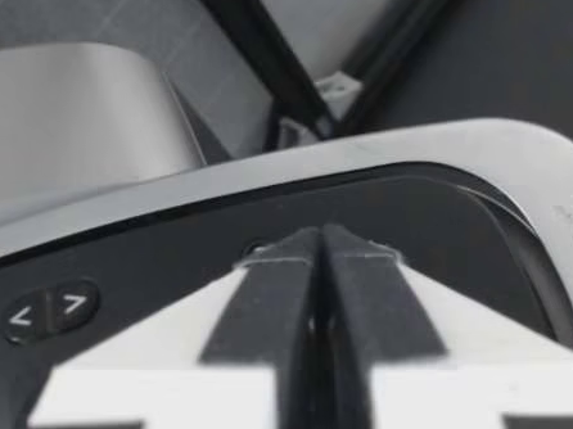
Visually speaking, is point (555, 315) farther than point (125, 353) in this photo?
Yes

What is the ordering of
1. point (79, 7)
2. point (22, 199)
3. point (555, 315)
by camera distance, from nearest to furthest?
point (555, 315) < point (22, 199) < point (79, 7)

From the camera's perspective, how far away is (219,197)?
16.5 cm

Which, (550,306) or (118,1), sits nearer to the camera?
(550,306)

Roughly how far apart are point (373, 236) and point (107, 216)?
2.17 inches

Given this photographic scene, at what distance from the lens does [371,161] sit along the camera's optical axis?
16.2 cm

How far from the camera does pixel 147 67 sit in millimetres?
215

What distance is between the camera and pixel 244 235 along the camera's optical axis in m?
0.160

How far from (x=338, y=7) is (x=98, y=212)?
0.960 feet

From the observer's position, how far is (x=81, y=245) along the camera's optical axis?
16.7cm

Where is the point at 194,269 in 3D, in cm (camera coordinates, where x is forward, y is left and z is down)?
(15.9, 1.8, 1.1)

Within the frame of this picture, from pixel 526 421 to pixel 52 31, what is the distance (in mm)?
304

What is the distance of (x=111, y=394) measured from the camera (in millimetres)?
66

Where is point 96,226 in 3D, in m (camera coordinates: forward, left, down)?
(0.169, 0.038, 0.002)

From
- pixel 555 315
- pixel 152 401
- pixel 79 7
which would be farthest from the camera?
pixel 79 7

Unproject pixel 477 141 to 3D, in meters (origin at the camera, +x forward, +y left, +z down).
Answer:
(0.161, -0.038, -0.014)

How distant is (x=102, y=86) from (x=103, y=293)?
68mm

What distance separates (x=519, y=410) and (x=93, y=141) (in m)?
0.156

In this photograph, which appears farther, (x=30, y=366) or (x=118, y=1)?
(x=118, y=1)

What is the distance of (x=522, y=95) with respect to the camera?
43.7cm

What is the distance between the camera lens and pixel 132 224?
16.7cm

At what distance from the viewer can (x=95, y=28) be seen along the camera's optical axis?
1.136 feet

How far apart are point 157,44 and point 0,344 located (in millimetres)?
239
